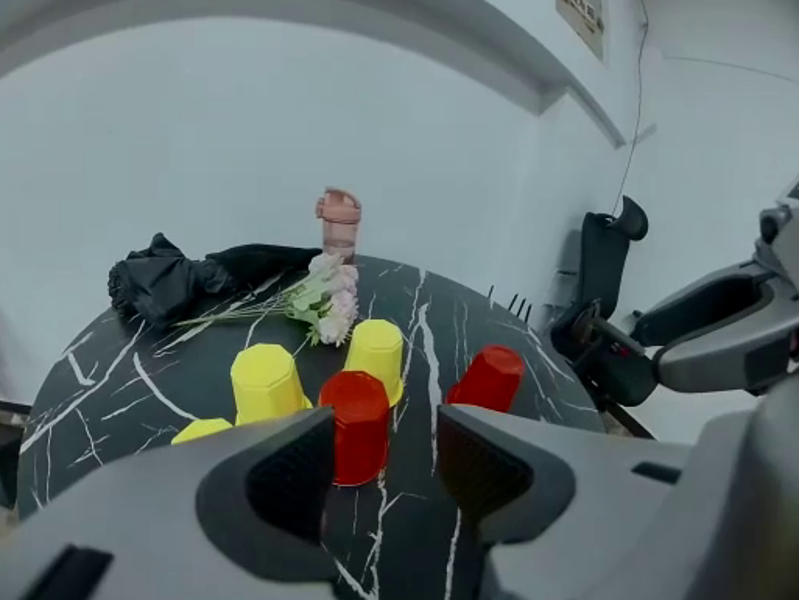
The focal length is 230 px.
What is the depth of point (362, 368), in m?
0.217
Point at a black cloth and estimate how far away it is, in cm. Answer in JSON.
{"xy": [234, 271], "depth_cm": 37.8}
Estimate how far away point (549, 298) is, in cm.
113.1
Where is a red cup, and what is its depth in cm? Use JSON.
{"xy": [359, 398], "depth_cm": 15.1}
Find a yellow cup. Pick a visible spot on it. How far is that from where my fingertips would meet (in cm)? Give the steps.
Where the fingertips would meet: pixel (401, 400), depth ≈ 11.0 cm
Yellow cup: pixel (376, 343), depth ≈ 21.2 cm
Ahead = object depth - fingertip depth = 21.2 - 11.0 = 10.2 cm
Right of the fingertips ≈ -1.7 cm
Down from the fingertips ≈ -0.6 cm
Straight-line distance = √(ahead² + right² + down²) = √(10.2² + (-1.7)² + (-0.6)²) = 10.4 cm
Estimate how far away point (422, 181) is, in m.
0.679
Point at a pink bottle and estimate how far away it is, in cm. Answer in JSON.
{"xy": [338, 208], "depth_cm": 46.1}
